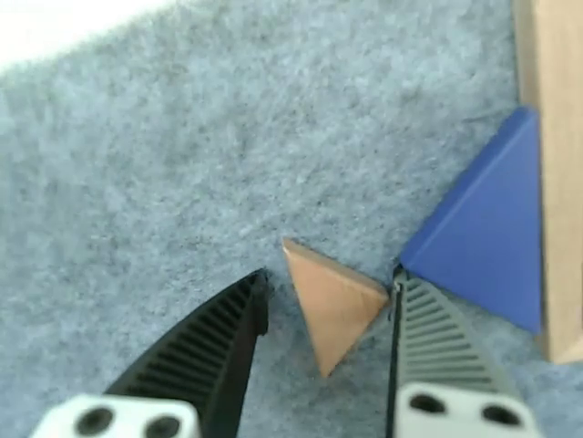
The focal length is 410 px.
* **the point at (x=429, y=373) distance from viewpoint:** 8.2 cm.
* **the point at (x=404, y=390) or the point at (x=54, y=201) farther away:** The point at (x=54, y=201).
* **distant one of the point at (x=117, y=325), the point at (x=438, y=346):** The point at (x=117, y=325).
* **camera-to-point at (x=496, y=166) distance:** 9.7 cm.
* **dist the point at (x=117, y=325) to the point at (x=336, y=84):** 9.5 cm.
